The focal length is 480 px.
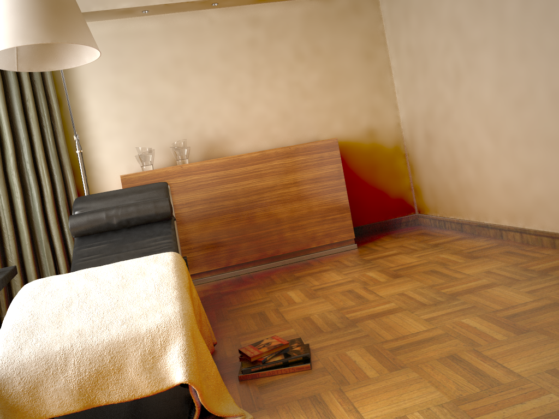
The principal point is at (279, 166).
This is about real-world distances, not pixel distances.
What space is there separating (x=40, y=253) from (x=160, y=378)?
91.6 inches

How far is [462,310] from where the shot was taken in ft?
7.01

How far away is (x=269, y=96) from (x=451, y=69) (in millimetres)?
1492

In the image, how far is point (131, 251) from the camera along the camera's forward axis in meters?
2.64

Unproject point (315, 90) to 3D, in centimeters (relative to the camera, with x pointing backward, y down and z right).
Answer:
(-426, -67, 32)

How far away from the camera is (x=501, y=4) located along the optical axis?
9.58ft

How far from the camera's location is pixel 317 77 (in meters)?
4.27

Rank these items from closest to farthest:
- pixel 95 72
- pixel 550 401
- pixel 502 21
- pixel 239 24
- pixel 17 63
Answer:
pixel 550 401
pixel 17 63
pixel 502 21
pixel 95 72
pixel 239 24

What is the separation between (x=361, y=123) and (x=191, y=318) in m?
3.08

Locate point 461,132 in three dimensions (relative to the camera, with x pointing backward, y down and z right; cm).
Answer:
(-356, -25, 134)

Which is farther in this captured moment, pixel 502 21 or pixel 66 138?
pixel 66 138

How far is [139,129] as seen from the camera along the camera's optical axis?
12.9ft

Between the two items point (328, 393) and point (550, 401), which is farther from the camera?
point (328, 393)

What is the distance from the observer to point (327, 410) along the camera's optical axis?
59.5 inches

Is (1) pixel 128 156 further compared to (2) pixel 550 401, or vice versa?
(1) pixel 128 156

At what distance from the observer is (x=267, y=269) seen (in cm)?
368

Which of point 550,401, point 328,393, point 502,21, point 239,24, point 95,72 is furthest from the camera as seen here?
point 239,24

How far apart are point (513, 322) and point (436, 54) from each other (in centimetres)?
231

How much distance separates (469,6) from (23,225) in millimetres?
3348

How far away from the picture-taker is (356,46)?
4.35m

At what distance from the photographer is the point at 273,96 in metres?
4.18

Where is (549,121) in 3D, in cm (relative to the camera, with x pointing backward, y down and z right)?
(-272, -25, 152)

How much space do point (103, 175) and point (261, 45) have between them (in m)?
1.71
